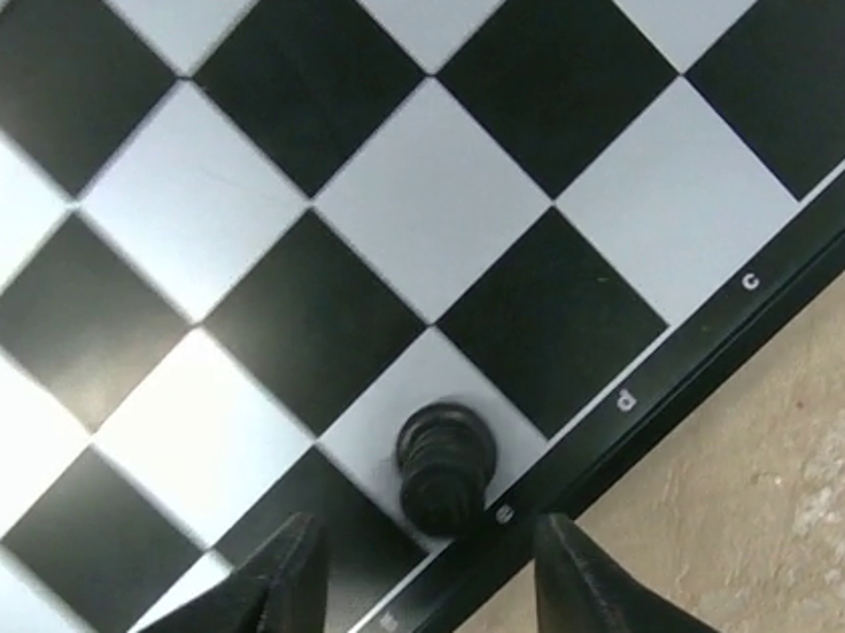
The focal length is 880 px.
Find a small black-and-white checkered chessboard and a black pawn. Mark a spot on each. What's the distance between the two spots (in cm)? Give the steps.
Small black-and-white checkered chessboard: at (57, 226), depth: about 16.4 cm
Black pawn: at (444, 450), depth: about 15.7 cm
Offset across the image: about 8.4 cm
Depth offset = 16.4 - 15.7 = 0.7 cm
Distance = sqrt(offset across the image^2 + depth offset^2) = sqrt(8.4^2 + 0.7^2) = 8.4 cm
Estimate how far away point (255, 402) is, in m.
0.17
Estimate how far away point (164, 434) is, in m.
0.17
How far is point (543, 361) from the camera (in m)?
0.17
